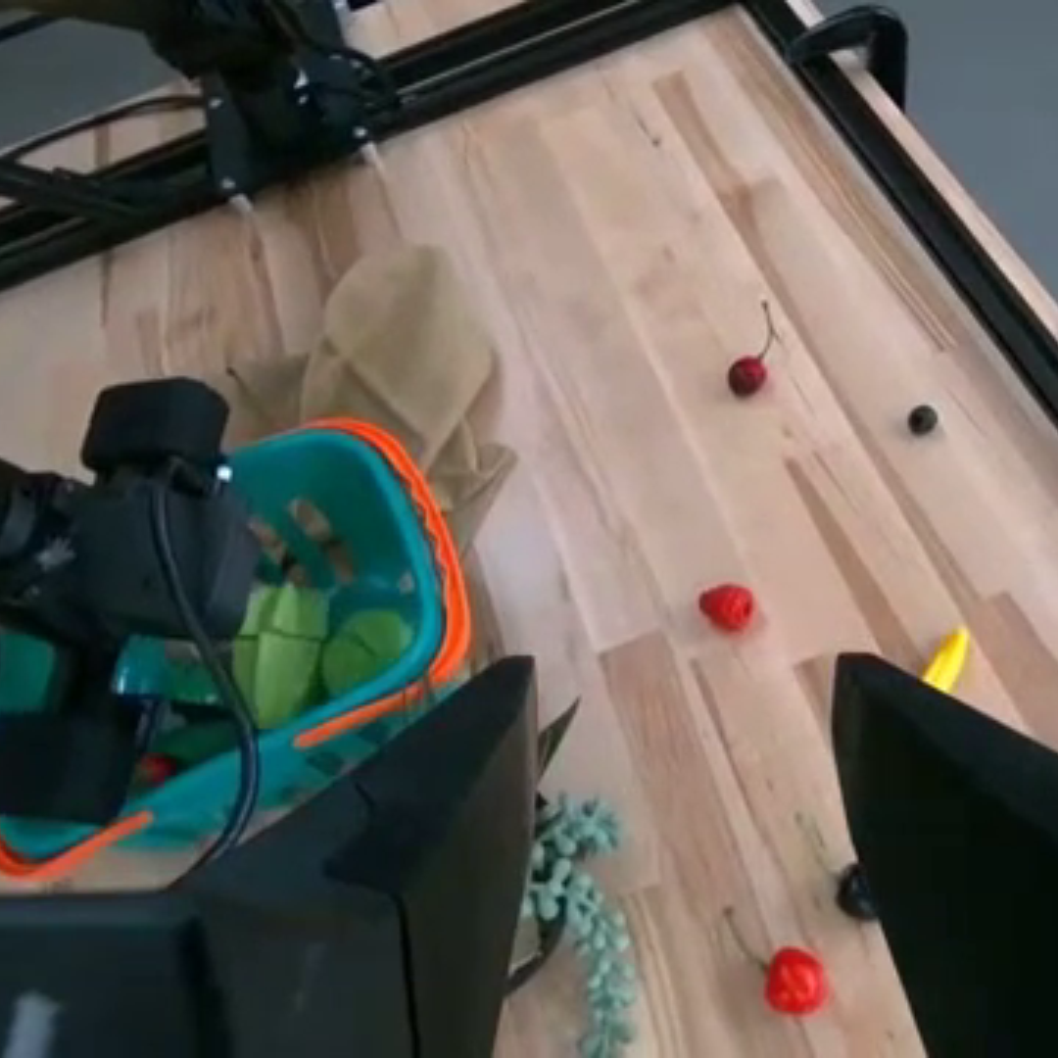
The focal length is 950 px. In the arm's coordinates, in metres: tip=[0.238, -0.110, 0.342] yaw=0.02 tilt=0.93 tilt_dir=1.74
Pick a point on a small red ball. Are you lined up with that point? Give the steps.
Small red ball: at (727, 603)
Where the gripper would land if it went straight down: (781, 998)
Offset right in the picture ~ -0.010 m
Offset up in the picture ~ 0.178 m
Picture right, in the arm's axes = (cos(yaw), sin(yaw)) = (cos(0.02), sin(0.02)) = (1.000, 0.020)
Picture up, in the arm's axes = (-sin(yaw), cos(yaw)) = (-0.020, 1.000)
Move = offset right * picture right + offset up * picture up = -0.010 * (1.000, 0.020) + 0.178 * (-0.020, 1.000) = (-0.014, 0.178) m
New position = tip + move = (0.238, -0.110) + (-0.014, 0.178) = (0.224, 0.068) m
Distance to move = sqrt((-0.014)**2 + 0.178**2) = 0.179 m
Lined up (within 0.02 m)? 0.179 >= 0.02, so no
